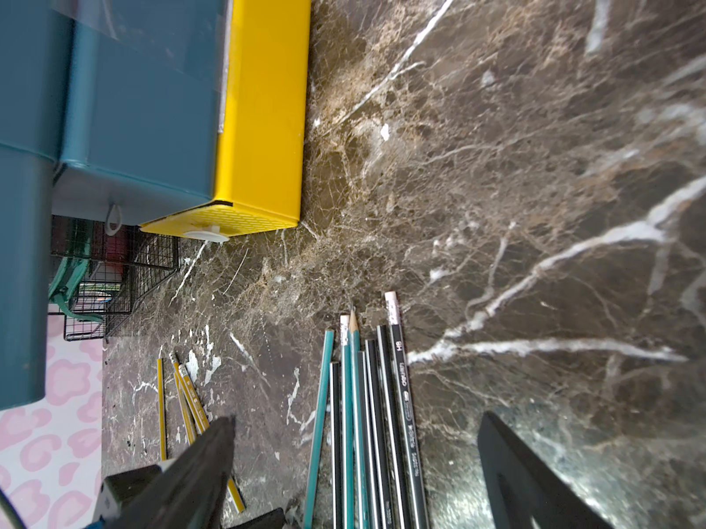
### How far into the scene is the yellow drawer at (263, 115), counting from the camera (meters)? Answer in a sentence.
Seen from the camera, the yellow drawer at (263, 115) lies at a depth of 0.222 m.

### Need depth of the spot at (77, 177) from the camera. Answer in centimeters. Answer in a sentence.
From the lens, the spot at (77, 177) is about 15.6 cm away.

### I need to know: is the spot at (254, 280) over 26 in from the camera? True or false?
false

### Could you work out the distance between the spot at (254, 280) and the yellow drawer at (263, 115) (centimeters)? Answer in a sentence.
The spot at (254, 280) and the yellow drawer at (263, 115) are 14.6 cm apart.

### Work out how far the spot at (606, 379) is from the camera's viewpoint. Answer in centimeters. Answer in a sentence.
Relative to the camera, the spot at (606, 379) sits at a depth of 12.6 cm.

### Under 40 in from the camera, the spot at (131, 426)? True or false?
true

